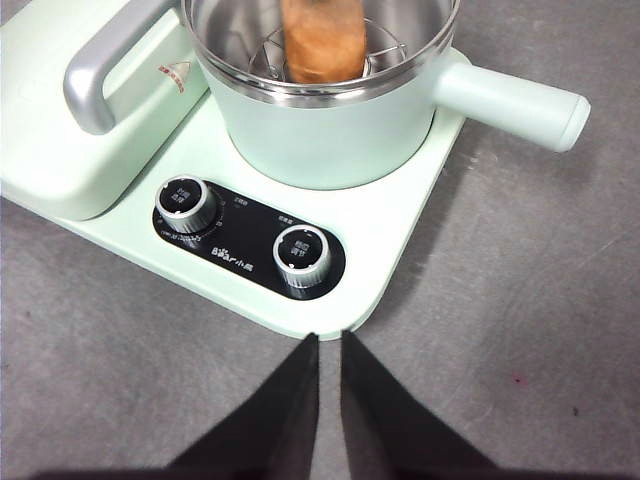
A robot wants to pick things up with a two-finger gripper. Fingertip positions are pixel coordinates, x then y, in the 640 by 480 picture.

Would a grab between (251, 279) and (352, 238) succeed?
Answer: Yes

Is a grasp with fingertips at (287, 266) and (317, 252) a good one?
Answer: No

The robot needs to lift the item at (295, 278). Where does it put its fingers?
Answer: [[259, 270], [346, 250]]

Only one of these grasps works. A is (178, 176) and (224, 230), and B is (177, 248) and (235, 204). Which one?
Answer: A

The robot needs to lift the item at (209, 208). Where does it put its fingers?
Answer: [[156, 237], [219, 183]]

